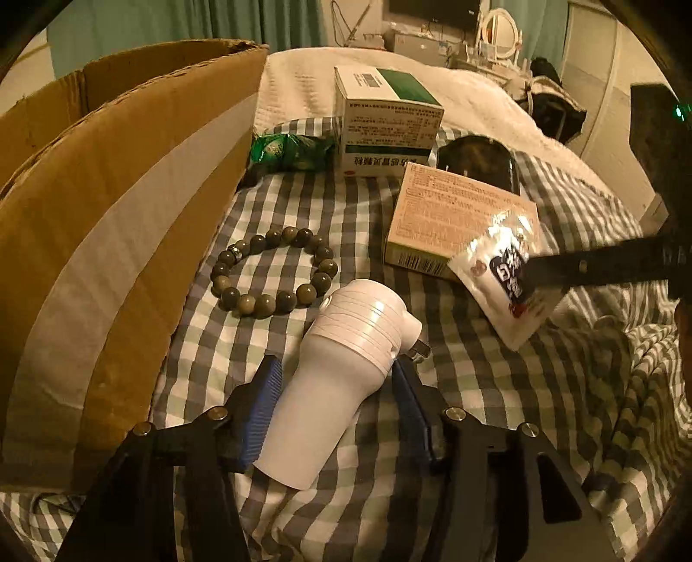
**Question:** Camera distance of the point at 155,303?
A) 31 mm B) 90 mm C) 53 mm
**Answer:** B

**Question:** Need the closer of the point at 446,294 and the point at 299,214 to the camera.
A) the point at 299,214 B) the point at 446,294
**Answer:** B

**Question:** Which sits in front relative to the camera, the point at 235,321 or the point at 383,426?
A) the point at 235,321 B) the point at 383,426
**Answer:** B

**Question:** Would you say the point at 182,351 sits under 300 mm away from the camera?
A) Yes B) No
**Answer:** A

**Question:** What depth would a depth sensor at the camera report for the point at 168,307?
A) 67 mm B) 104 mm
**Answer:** B

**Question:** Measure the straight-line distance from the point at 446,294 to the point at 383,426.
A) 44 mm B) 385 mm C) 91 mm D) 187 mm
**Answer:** C

